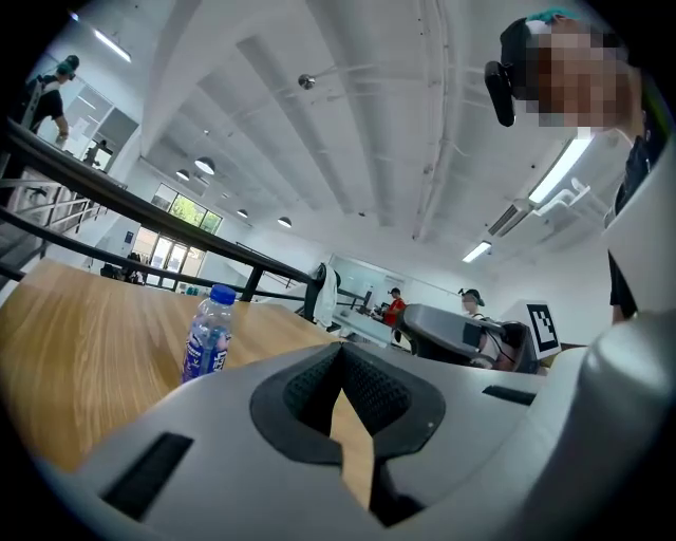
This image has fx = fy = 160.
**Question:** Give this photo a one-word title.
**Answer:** Workshop

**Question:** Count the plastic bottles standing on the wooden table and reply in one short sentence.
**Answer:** There is one plastic bottle on the table.

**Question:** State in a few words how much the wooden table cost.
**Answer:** Can't tell from the photo.

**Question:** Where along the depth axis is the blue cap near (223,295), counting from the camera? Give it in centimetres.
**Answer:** 21 cm.

